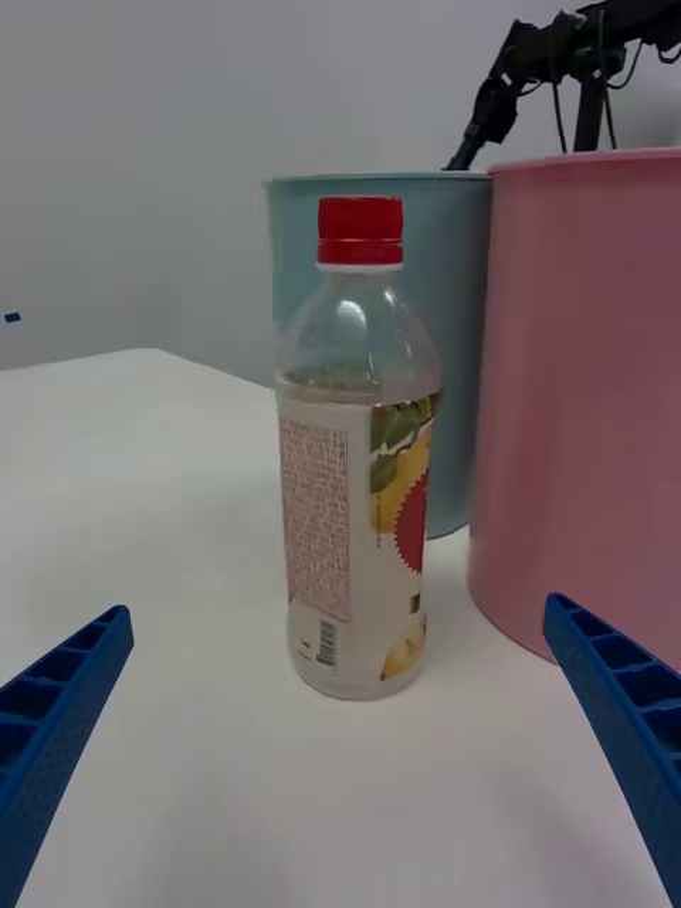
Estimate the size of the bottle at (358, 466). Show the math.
True span ≈ 20.5 cm
Endpoints: (358, 197), (358, 698)
Span in the image = 698 − 197 = 501 px
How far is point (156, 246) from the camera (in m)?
1.386
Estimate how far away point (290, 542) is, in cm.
23.8
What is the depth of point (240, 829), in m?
0.198
